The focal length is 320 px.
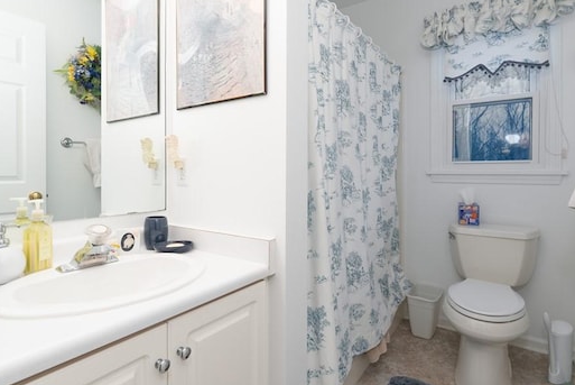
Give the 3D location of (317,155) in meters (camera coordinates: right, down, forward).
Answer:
(0.12, -0.15, 1.28)

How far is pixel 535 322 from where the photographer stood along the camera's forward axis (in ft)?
6.59

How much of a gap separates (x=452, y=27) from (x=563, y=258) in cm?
162

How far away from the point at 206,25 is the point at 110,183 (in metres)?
0.72

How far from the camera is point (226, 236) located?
118 cm

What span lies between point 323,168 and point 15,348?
3.33ft

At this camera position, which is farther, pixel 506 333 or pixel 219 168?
pixel 506 333

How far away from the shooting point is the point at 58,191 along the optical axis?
1.15 m

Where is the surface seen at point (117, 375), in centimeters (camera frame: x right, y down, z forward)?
(-35, 38, 70)

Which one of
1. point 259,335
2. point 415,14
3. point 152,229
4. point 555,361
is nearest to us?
point 259,335

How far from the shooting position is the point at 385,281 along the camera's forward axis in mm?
2036

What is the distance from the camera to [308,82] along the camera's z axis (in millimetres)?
1225

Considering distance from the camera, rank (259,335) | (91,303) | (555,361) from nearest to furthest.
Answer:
1. (91,303)
2. (259,335)
3. (555,361)

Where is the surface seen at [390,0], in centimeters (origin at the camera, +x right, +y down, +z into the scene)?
(80, -148, 238)

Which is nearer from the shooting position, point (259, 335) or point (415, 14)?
point (259, 335)

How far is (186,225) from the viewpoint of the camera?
4.45 ft

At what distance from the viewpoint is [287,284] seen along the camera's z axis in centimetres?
109

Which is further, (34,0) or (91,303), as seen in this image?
(34,0)

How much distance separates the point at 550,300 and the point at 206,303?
217 centimetres

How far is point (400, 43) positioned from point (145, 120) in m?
1.95

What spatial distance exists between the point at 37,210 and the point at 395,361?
1918 mm

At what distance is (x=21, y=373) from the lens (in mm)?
560

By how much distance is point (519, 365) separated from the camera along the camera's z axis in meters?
1.87
